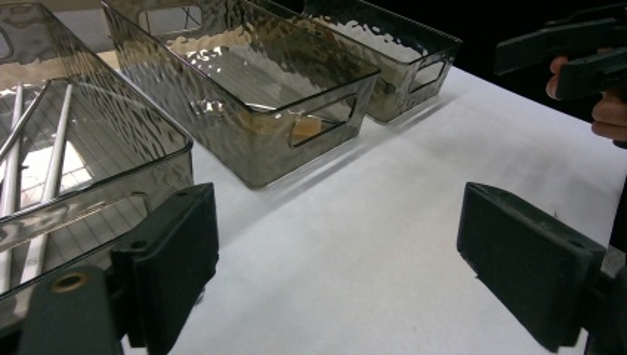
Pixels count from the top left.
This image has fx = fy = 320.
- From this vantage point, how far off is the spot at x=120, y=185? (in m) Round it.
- The depth is 0.16 meters.
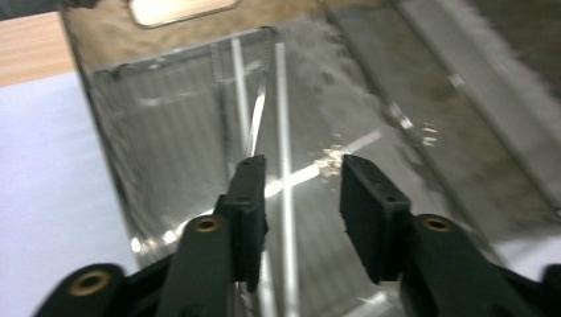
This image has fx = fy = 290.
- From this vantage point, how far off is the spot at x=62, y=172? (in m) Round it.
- The depth is 0.20 meters.
